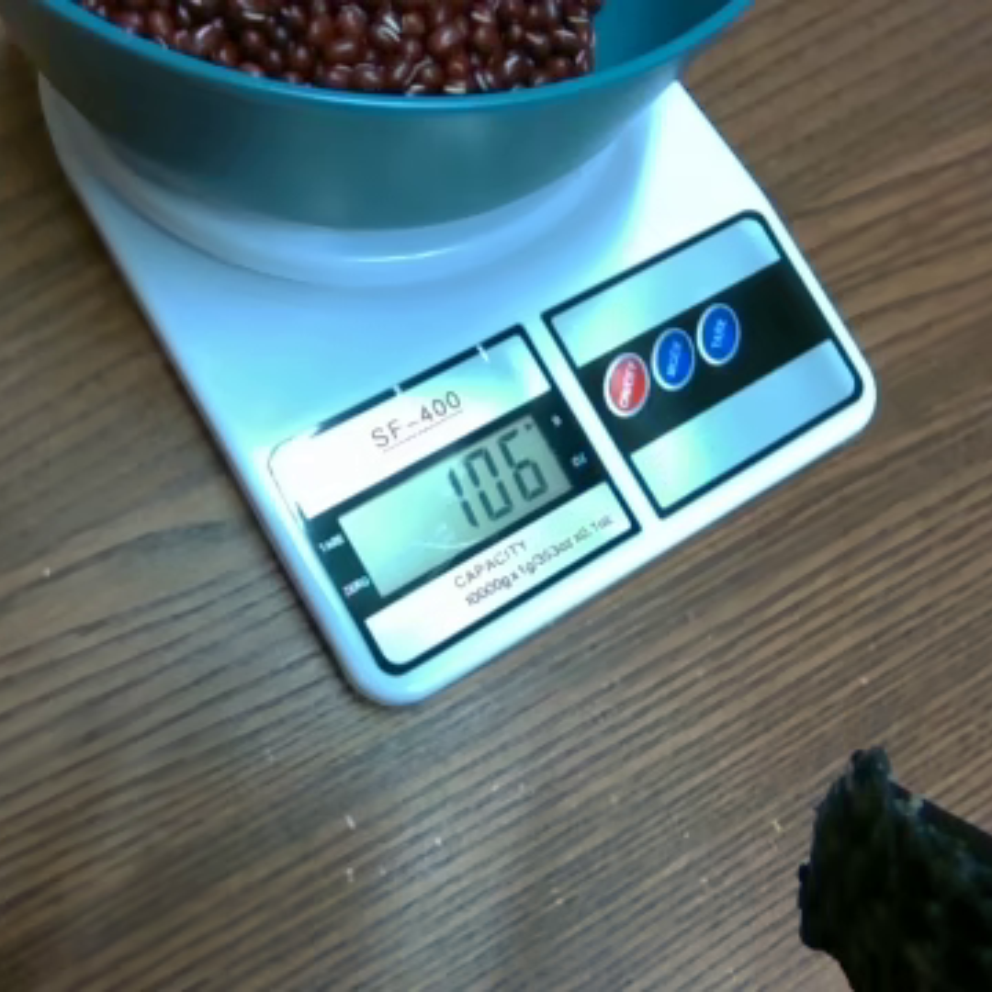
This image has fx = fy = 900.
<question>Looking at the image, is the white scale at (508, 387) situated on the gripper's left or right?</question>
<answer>right</answer>
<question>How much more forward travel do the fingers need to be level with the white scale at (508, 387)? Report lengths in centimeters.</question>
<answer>12.6</answer>
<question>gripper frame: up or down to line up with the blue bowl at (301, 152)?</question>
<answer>up</answer>
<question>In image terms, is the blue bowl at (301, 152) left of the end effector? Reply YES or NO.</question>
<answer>YES.</answer>
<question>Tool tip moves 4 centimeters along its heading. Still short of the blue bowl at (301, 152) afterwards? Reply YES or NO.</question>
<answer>YES.</answer>
